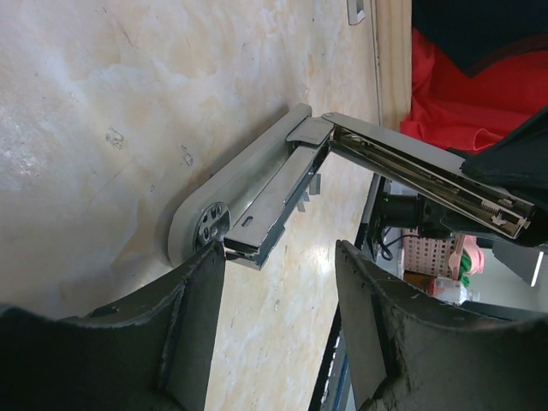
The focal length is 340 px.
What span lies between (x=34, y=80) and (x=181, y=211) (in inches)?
2.66

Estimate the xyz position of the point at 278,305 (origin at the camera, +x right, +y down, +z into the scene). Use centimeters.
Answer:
(0.0, 7.6, 25.6)

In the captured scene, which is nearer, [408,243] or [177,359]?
[177,359]

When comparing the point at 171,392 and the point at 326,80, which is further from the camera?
the point at 326,80

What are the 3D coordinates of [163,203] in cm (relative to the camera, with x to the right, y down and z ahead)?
(-4.8, -0.1, 14.0)

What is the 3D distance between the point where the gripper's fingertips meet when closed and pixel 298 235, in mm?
134

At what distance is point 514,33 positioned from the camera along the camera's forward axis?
1.449ft

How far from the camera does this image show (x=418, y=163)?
0.191 m

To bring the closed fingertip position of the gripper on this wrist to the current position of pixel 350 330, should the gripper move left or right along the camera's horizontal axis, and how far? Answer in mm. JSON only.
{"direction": "right", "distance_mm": 24}

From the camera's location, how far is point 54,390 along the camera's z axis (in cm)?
4.4

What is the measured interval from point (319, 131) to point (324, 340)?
259 millimetres

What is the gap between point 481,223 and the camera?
0.176 meters

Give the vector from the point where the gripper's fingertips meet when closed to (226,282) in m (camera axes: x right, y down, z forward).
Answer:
(-0.030, 0.024, 0.039)

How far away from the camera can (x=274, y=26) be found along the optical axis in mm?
217

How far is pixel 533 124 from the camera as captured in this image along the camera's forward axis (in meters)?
0.177

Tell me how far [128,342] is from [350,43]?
41.1 centimetres

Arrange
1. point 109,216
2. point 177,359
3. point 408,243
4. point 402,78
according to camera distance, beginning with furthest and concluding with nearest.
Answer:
point 408,243, point 402,78, point 109,216, point 177,359

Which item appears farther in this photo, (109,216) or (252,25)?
(252,25)

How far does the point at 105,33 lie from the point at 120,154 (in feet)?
0.131

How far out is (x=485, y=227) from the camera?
17.5 centimetres

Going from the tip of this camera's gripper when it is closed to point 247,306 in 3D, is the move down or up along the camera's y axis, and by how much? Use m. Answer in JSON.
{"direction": "down", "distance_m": 0.044}

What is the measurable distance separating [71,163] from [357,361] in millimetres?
108

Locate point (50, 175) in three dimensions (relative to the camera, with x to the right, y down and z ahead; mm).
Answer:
(-67, -9, 98)

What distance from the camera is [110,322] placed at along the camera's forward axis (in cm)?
6.2

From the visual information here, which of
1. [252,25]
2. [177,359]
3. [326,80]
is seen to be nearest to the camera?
[177,359]

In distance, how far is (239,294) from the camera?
7.95 inches
